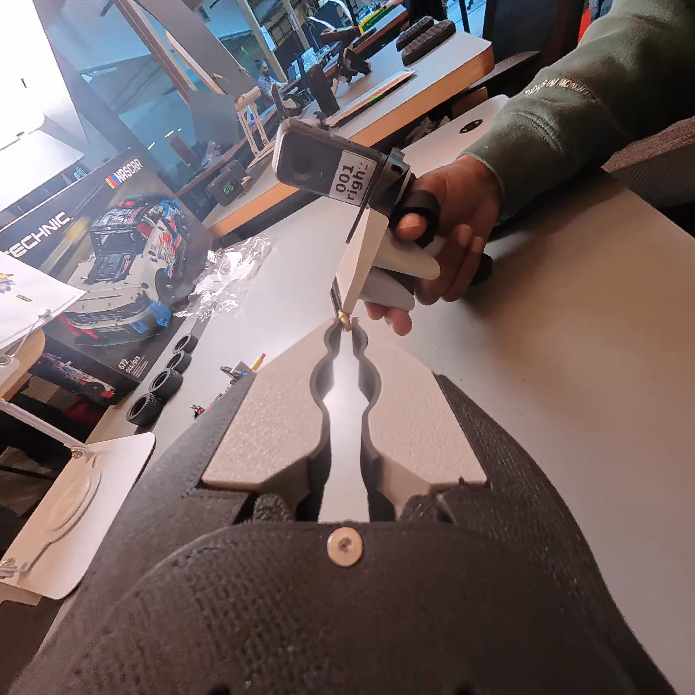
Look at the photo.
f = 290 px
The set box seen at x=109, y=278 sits 20 inches from the camera.
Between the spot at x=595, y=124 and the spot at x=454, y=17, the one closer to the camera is the spot at x=595, y=124.
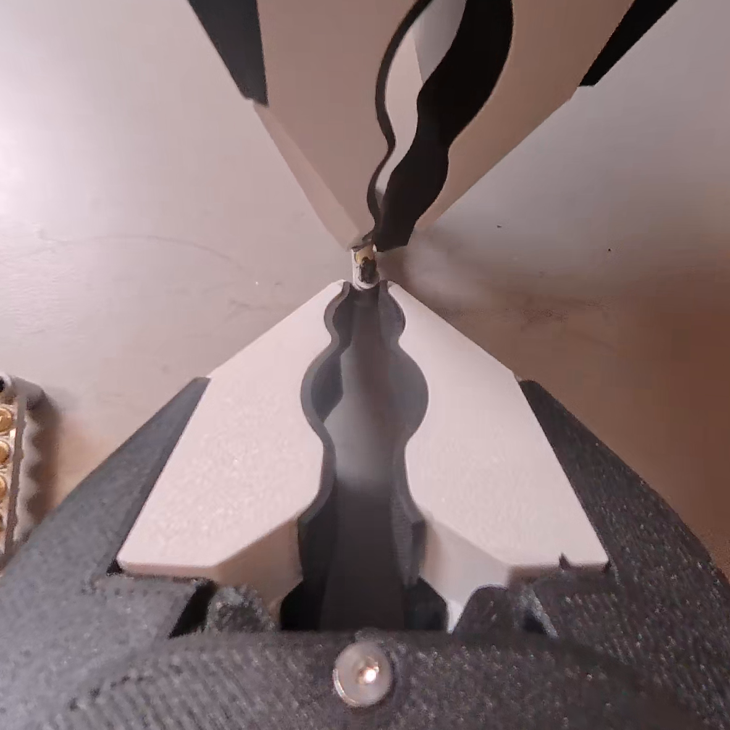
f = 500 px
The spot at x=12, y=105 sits 6 inches from the camera.
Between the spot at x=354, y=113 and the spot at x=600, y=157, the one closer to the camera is the spot at x=354, y=113.
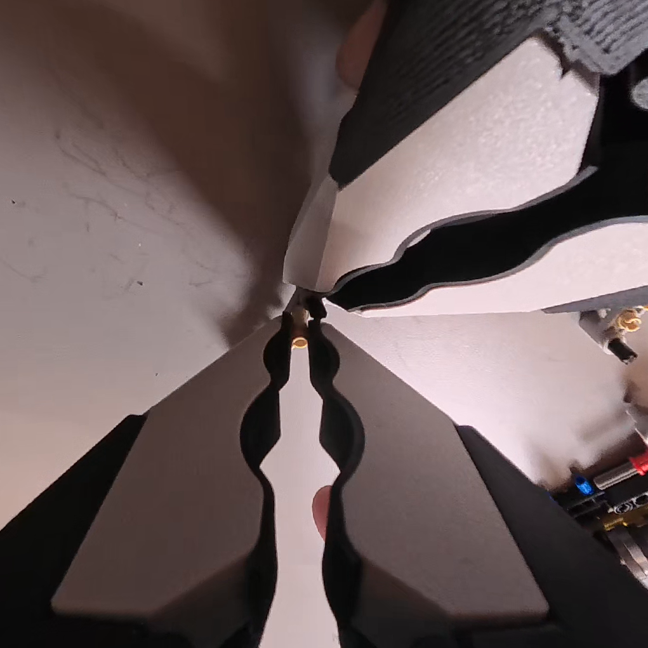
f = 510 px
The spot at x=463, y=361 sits 7 inches from the camera.
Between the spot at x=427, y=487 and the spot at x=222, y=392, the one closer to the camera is the spot at x=427, y=487.
